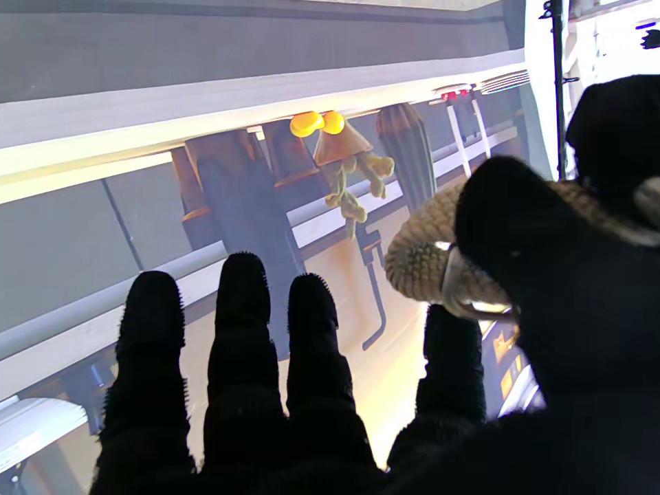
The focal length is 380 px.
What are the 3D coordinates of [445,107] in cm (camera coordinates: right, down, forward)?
(21.2, -25.8, 70.3)

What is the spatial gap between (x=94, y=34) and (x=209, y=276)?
0.23 metres

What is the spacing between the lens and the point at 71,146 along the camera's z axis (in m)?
0.29

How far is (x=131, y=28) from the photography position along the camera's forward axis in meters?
0.33

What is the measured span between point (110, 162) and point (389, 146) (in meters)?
0.39

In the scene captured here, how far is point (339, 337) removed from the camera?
482 mm

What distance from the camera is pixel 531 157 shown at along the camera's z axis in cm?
96.8

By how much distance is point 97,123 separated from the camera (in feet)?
1.00

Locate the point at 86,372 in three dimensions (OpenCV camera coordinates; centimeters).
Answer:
(-19.6, 10.0, 29.1)

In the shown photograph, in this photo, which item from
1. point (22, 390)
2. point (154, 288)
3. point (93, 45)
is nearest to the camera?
point (154, 288)

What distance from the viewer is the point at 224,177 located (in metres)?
0.38

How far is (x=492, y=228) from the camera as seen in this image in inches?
2.98

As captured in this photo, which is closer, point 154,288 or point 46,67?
point 154,288

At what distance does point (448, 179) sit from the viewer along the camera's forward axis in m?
0.69

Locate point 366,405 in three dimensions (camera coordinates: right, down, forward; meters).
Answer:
(0.047, 0.212, 0.506)

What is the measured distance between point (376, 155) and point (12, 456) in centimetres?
50.8

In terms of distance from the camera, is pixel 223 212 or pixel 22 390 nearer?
pixel 22 390

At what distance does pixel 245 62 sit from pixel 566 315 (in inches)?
17.11

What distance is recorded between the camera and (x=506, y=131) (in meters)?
0.88

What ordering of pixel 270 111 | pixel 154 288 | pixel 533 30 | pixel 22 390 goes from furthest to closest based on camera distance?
pixel 533 30, pixel 270 111, pixel 22 390, pixel 154 288

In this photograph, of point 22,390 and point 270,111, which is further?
point 270,111

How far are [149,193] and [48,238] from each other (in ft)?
0.28

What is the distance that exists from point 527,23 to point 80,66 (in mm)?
1019
